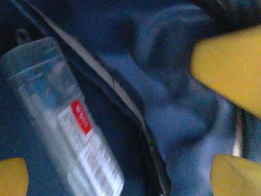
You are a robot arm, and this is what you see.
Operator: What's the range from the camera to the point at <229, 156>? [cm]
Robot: 9.0 cm
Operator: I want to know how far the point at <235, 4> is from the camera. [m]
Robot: 0.084 m
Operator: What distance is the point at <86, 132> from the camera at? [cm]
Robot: 16.1 cm
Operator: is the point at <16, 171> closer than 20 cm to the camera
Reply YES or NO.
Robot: YES
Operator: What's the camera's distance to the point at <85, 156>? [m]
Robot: 0.155 m
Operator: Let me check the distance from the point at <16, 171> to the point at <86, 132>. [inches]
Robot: 3.0 in
